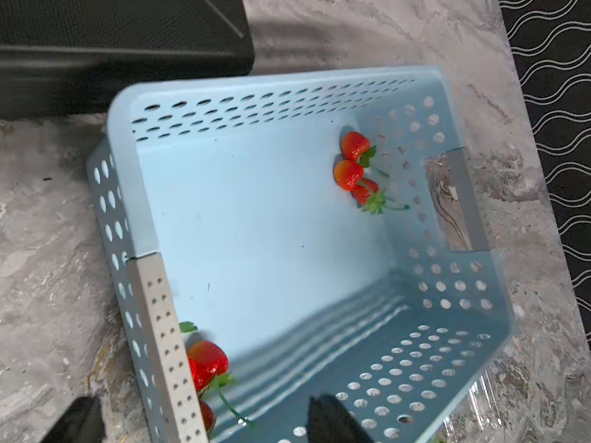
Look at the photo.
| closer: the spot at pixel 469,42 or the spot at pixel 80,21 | the spot at pixel 80,21 |
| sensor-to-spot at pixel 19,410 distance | 17.2 cm |
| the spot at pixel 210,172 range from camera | 27.0 cm |
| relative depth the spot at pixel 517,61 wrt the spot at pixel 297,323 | 48.6 cm |
